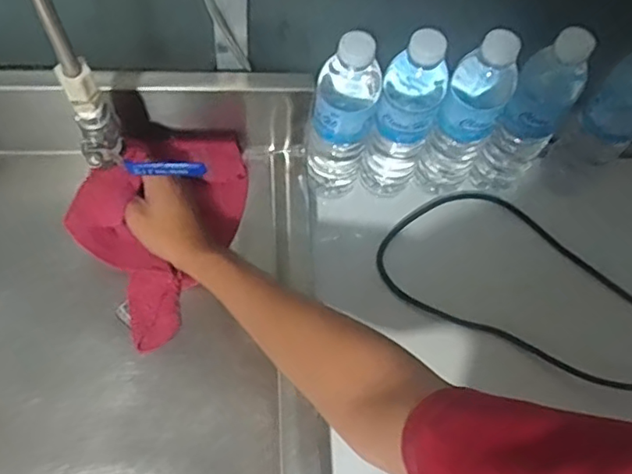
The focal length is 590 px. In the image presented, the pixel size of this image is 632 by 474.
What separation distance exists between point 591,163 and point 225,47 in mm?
428

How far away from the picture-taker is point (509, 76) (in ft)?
1.910

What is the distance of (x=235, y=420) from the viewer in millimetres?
537

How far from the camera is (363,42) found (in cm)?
53.5

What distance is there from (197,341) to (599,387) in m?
0.402

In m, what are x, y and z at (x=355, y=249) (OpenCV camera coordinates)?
(0.041, 0.015, 0.655)

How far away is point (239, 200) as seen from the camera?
630mm

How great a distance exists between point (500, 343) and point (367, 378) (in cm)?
28.4

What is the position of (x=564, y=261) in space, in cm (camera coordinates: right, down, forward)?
(27.3, 3.0, 68.0)

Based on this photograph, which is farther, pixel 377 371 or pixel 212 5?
pixel 212 5

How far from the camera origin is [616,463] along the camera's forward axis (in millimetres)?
249

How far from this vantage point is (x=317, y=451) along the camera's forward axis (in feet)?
1.733

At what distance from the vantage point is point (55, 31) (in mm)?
405

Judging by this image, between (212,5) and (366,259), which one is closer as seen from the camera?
(212,5)

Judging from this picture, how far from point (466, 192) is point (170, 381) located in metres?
0.411

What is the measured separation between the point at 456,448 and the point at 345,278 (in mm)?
352

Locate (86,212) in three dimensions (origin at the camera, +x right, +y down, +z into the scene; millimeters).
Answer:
(-220, -22, 557)

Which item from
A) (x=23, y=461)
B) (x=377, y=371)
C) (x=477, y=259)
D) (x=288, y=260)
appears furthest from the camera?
(x=477, y=259)

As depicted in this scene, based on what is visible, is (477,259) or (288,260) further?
(477,259)

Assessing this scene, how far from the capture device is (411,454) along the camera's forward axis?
33.6 centimetres

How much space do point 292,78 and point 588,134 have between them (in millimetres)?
317

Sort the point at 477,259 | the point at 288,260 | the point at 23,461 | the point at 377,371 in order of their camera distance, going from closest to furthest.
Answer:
the point at 377,371 < the point at 23,461 < the point at 288,260 < the point at 477,259

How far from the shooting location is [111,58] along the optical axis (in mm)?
647
